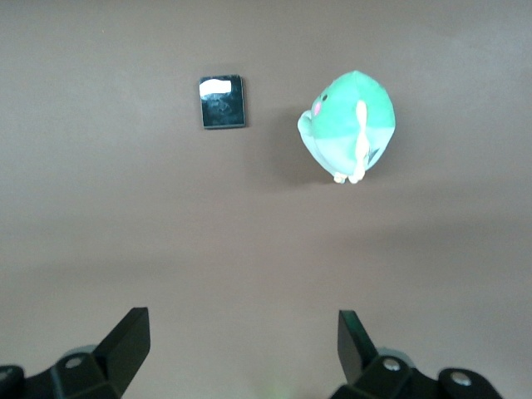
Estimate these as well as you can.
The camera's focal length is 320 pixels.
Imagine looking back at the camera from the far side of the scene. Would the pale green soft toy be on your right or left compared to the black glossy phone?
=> left
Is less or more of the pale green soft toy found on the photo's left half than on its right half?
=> less
